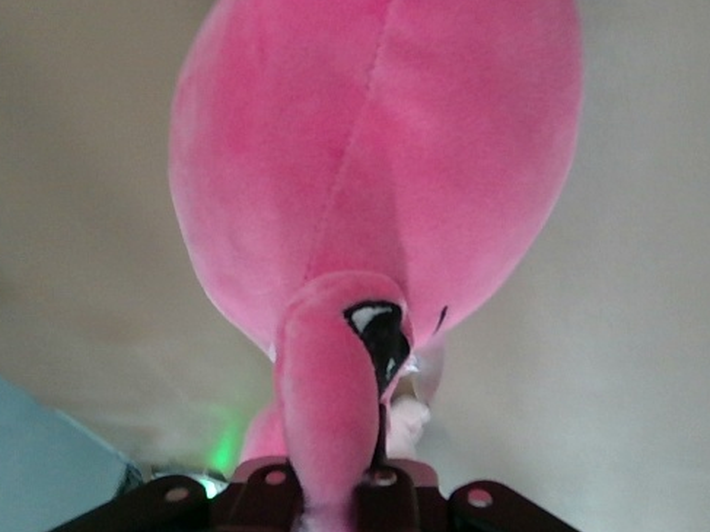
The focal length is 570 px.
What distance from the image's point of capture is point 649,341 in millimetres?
485

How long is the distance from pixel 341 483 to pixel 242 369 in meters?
0.594

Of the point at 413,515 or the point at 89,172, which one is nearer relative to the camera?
the point at 413,515

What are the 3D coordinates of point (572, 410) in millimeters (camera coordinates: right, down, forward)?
(239, 159, 616)

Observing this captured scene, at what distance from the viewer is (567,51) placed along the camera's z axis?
15.8 centimetres

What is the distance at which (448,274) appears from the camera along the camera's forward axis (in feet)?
0.496

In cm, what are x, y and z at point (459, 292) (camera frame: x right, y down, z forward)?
(2.9, 0.7, 15.5)

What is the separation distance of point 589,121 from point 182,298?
0.425 metres

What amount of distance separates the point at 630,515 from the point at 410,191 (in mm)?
898

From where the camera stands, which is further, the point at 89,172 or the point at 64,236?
the point at 64,236

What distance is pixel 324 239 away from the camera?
146 millimetres

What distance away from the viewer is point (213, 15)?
0.165 metres

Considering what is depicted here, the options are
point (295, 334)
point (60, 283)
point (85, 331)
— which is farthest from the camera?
point (85, 331)

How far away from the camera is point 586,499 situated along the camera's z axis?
0.826 m

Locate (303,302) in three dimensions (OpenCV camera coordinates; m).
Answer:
(-0.012, 0.009, 0.139)

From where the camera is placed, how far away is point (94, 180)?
1.522 ft

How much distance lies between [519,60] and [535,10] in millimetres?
16

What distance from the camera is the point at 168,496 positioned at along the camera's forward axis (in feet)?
0.374

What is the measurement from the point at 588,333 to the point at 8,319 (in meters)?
0.673

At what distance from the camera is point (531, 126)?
0.505 feet

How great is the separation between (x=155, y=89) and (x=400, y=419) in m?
0.475

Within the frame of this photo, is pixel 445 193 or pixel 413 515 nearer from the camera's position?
pixel 413 515

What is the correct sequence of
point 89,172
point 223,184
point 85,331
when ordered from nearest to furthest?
point 223,184 < point 89,172 < point 85,331
